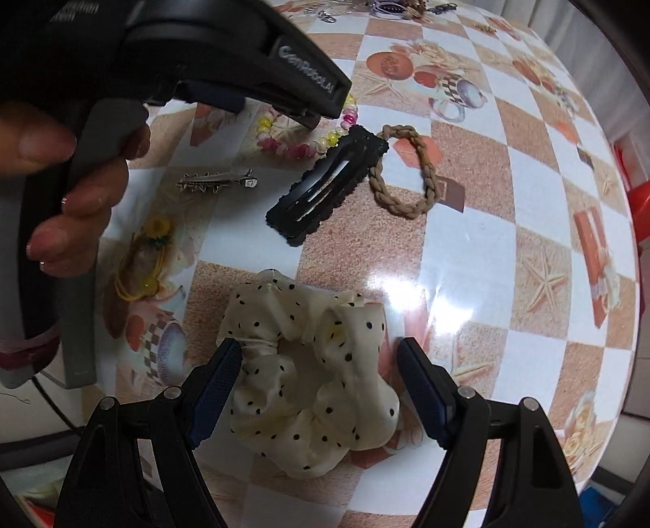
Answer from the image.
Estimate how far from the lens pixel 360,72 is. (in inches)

Estimated at 6.0 in.

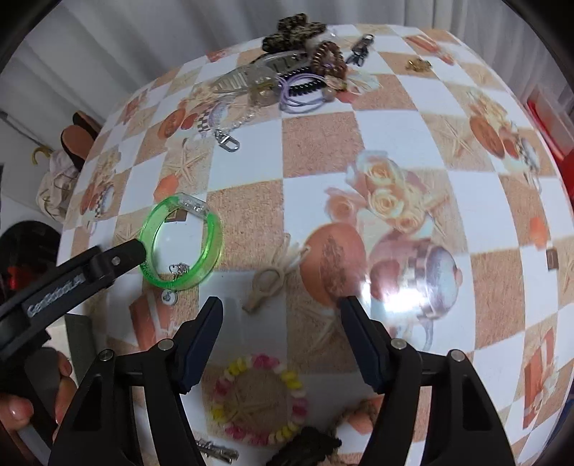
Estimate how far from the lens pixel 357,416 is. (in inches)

Estimated at 4.0 in.

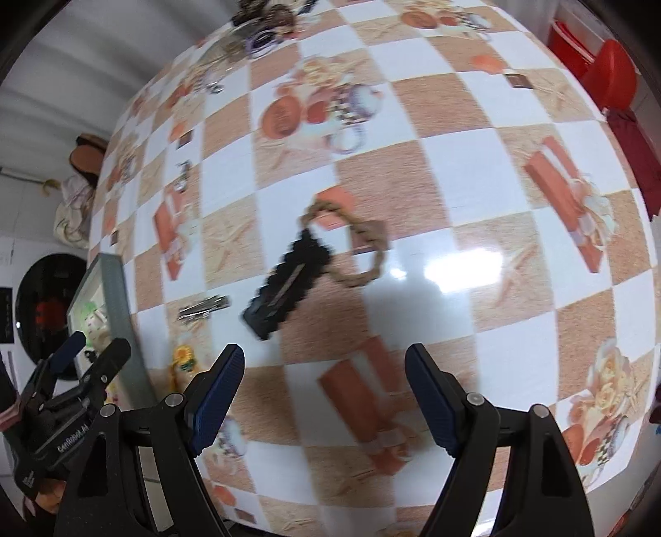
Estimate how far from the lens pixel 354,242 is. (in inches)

Estimated at 6.3 in.

